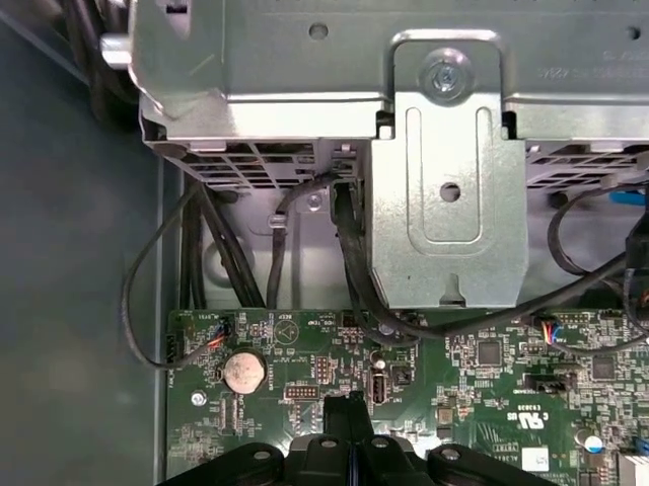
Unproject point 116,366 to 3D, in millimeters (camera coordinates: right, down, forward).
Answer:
(-82, 47, 159)

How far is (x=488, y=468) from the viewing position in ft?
0.32

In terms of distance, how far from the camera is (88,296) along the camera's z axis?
14.1 centimetres

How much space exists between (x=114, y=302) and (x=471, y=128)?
145mm

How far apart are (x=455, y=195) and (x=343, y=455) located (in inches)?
3.20

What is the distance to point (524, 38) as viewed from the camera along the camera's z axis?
0.13 meters

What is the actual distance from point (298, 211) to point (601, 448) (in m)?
0.20

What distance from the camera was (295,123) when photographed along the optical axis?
0.417 ft

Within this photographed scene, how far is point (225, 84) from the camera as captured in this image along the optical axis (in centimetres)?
12.4

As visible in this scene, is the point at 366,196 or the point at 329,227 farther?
the point at 329,227

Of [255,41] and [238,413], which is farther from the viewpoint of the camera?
[238,413]

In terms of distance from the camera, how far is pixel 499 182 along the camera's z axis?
124 millimetres

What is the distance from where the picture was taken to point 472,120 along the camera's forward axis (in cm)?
12.5

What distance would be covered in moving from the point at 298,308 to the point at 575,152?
0.474ft

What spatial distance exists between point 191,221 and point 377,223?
131 mm

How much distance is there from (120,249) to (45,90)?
0.06 meters

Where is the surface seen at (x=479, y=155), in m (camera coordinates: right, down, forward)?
(0.049, -0.029, 0.124)

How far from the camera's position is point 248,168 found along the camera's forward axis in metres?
0.17

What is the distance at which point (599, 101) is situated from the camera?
0.413 feet

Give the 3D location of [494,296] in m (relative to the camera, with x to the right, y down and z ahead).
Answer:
(0.052, 0.015, 0.122)

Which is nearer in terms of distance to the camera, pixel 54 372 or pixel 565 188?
pixel 54 372
